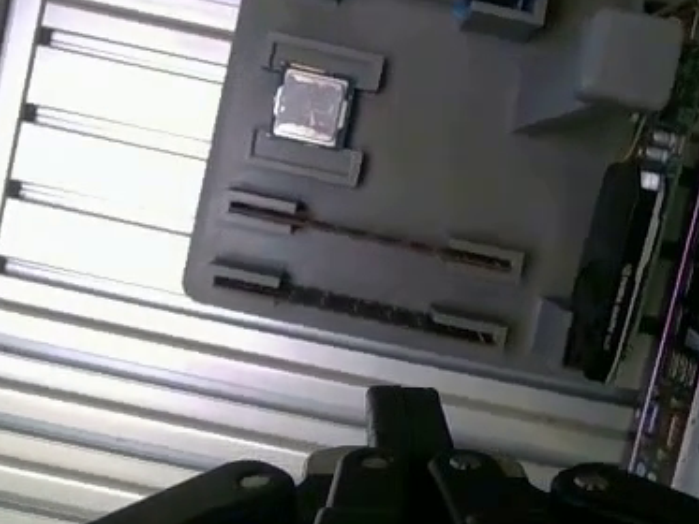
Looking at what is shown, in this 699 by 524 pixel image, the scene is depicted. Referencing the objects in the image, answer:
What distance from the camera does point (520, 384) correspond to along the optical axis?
0.382 m

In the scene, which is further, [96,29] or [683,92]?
[96,29]

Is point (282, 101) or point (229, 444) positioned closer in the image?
point (282, 101)

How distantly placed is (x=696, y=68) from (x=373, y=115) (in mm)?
143

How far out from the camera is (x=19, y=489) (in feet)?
1.259

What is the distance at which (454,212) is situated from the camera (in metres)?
0.362

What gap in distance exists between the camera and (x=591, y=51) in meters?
0.228

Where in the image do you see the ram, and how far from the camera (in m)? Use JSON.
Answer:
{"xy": [371, 236], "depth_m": 0.361}

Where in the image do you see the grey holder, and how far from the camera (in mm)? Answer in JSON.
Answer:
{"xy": [499, 180], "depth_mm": 361}

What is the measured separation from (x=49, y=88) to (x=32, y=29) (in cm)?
3.0

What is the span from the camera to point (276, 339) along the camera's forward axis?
0.377 metres

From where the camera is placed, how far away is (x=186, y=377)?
37.9 cm

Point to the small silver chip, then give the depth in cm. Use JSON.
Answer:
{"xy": [313, 107], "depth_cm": 34.6}

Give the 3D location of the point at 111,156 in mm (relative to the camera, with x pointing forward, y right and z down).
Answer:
(366, -119, -53)

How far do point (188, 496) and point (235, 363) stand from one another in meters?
0.273

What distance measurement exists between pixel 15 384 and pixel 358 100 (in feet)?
0.741

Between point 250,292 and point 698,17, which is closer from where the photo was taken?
point 698,17

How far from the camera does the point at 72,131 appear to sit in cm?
36.6

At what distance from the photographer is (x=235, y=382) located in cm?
38.0

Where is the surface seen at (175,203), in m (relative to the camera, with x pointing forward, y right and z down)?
(0.368, -0.087, -0.030)
